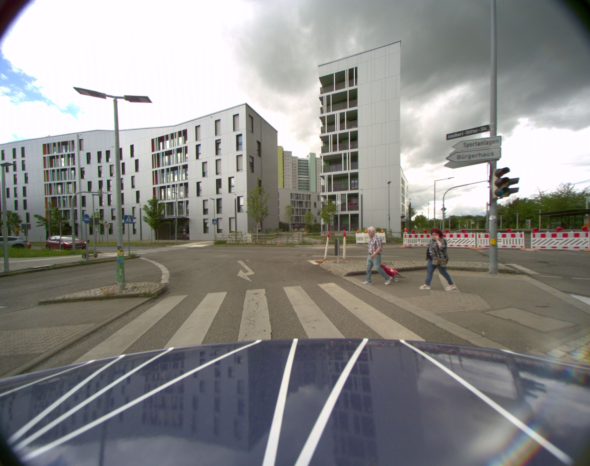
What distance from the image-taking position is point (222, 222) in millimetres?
29965

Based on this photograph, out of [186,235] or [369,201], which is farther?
[186,235]

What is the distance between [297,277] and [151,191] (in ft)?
126

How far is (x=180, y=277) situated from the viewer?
8.15m

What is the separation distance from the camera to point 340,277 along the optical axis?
7.10 meters

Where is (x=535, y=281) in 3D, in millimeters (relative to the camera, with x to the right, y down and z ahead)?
(7265, 1387, 6277)

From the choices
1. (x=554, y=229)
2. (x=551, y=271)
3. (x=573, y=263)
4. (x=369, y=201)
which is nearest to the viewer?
(x=551, y=271)

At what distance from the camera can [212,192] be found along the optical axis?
30.2 m

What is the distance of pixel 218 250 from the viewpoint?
727 inches

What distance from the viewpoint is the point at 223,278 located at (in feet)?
25.9

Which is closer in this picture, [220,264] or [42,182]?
[220,264]

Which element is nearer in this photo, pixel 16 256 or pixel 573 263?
pixel 573 263

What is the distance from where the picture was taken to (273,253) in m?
15.2

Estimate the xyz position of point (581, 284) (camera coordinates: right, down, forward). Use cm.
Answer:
(797, 139, 579)

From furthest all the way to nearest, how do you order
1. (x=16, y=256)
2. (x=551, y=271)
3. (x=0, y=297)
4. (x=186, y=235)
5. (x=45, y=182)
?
(x=45, y=182) → (x=186, y=235) → (x=16, y=256) → (x=551, y=271) → (x=0, y=297)

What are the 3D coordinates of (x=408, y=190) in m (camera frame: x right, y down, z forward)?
(40.38, -16.06, 74.67)

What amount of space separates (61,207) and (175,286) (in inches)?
2299

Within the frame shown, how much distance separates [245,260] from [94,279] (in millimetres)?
6455

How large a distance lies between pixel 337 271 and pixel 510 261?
881 centimetres

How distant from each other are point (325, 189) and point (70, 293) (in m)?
27.1

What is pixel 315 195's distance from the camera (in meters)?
79.2

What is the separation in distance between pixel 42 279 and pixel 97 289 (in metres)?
4.88

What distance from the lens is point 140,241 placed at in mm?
30855
